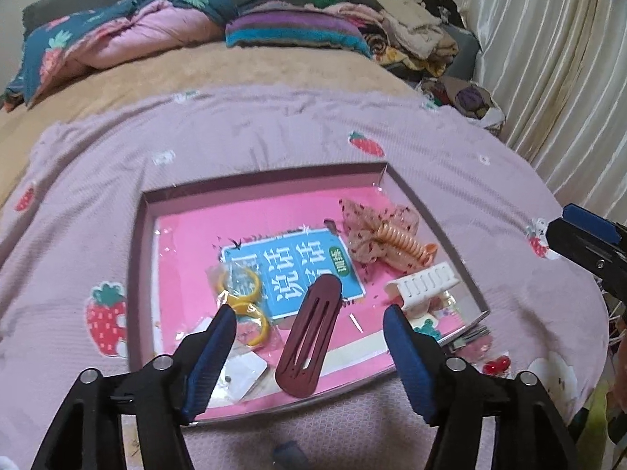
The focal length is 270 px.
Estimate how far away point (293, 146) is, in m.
0.38
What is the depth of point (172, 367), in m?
0.07
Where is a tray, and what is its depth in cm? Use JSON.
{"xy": [264, 183], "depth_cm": 29.7}
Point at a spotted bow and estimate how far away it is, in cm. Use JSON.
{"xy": [374, 231], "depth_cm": 25.6}
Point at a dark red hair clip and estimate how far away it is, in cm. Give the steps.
Pixel: (309, 334)
Endpoints: (291, 328), (330, 340)
Apparent span = √((330 - 291)² + (340 - 328)²) = 41 px
Physical span ≈ 3.4 cm
Distance = focal length · physical span / apparent span = 270 · 3.4 / 41 = 22.4 cm
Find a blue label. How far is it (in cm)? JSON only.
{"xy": [294, 271], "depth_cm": 25.1}
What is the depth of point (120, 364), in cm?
17.3
